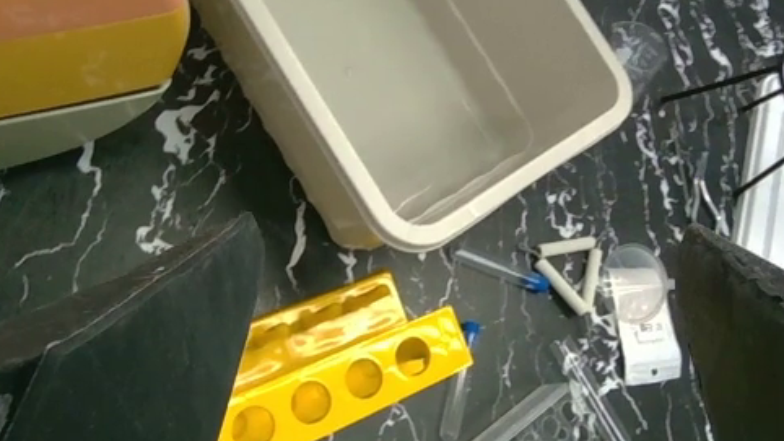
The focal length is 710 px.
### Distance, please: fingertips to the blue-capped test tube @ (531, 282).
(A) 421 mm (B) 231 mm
(A) 421 mm

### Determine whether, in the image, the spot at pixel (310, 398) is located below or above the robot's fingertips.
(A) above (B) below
(B) below

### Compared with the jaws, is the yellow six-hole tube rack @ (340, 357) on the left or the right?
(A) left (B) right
(A) left

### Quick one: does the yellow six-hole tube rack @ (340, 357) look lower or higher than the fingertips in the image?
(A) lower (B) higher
(A) lower

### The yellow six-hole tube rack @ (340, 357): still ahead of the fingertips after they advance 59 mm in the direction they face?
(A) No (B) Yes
(B) Yes

